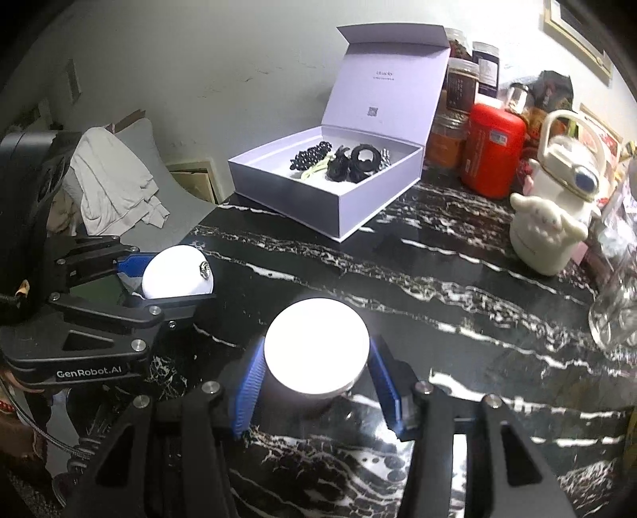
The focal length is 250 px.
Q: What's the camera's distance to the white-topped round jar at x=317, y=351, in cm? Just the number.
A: 10.8
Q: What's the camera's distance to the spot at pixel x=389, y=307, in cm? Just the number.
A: 20.8
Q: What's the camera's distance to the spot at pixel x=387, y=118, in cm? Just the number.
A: 35.1
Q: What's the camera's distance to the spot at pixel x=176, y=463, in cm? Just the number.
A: 12.2
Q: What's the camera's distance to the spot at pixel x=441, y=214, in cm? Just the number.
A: 29.9
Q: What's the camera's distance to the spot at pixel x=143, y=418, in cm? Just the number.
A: 5.5
